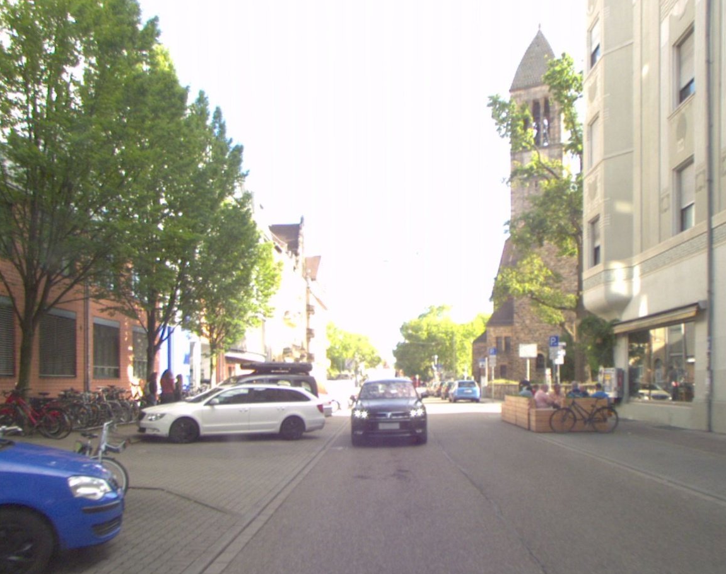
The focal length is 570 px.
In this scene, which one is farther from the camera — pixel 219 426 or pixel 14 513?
pixel 219 426

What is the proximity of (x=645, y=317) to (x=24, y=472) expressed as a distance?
17890mm

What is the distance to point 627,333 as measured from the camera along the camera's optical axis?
1939cm

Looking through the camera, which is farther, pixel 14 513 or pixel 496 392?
pixel 496 392

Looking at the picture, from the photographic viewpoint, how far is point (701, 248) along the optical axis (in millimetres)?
15139

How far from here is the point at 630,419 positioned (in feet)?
60.7

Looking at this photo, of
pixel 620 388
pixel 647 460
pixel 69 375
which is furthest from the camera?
pixel 69 375

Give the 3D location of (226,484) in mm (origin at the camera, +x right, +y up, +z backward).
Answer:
(-2172, -3150, -8770)

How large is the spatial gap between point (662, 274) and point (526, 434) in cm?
629

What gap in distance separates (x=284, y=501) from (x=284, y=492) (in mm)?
542

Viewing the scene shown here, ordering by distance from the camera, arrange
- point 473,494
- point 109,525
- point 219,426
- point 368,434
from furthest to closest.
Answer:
1. point 219,426
2. point 368,434
3. point 473,494
4. point 109,525

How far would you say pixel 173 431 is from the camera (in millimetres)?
13298

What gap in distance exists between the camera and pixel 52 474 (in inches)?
189

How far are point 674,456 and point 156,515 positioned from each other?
31.7ft

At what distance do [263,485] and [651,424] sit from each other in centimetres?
1329

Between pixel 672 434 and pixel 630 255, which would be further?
pixel 630 255

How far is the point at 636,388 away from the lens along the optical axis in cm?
1912

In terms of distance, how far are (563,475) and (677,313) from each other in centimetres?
924

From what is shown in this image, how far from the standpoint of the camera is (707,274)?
48.4 ft

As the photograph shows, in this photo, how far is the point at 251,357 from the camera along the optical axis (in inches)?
1788

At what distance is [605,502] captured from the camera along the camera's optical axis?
708cm

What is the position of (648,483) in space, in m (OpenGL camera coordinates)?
(4.33, -2.99, -8.22)

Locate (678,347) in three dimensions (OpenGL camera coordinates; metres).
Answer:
(11.89, -2.38, -21.30)
